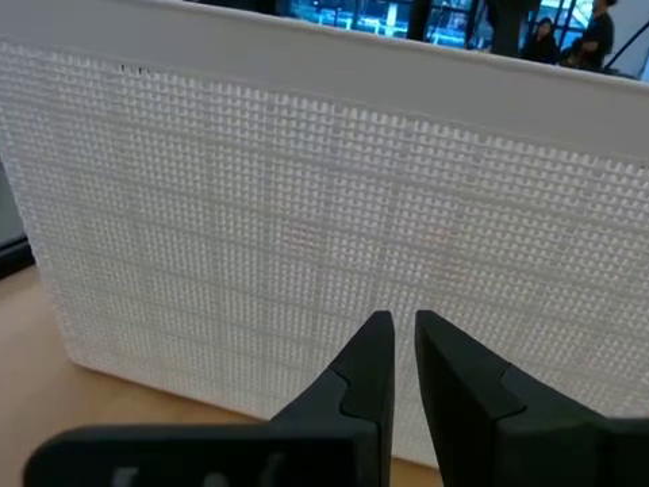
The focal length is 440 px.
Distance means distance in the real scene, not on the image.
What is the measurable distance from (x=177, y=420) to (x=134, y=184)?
143mm

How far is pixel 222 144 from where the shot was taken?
0.182 m

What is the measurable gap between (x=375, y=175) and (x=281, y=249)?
0.056m

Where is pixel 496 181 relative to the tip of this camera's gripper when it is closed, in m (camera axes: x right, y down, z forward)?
(0.045, -0.043, 0.050)

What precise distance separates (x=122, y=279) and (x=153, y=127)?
9.0 centimetres

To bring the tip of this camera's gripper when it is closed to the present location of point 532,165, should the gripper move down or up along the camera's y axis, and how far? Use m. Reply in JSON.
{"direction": "up", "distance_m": 0.048}

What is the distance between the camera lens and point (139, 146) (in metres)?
0.194

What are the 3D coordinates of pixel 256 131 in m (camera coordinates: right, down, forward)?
(-0.026, -0.044, 0.175)

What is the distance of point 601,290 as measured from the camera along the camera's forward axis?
0.546 ft

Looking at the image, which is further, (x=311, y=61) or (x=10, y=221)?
(x=10, y=221)

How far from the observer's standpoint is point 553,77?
137 mm

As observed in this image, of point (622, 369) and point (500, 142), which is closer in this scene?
point (500, 142)

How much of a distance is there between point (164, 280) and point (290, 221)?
0.267ft

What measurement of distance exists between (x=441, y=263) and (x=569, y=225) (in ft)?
0.167

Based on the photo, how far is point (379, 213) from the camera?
0.578ft

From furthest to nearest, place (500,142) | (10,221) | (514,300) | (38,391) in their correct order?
(10,221)
(38,391)
(514,300)
(500,142)

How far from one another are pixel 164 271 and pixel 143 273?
0.043 feet

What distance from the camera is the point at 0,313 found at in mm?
331

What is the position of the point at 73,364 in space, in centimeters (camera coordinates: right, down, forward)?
(-16.2, 7.8, 29.5)

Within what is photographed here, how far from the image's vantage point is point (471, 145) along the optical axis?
0.505 ft

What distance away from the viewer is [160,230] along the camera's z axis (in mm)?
213

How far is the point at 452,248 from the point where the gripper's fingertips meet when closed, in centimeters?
7.7

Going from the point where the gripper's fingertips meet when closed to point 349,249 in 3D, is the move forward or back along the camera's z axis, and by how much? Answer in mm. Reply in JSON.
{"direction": "forward", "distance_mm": 80}

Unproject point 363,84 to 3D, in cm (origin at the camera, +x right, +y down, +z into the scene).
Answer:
(1.4, -5.6, 15.5)

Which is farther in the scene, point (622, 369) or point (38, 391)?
point (38, 391)

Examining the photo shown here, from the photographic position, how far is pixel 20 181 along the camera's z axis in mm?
224

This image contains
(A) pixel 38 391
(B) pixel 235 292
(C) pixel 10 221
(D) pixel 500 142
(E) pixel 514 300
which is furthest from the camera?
(C) pixel 10 221
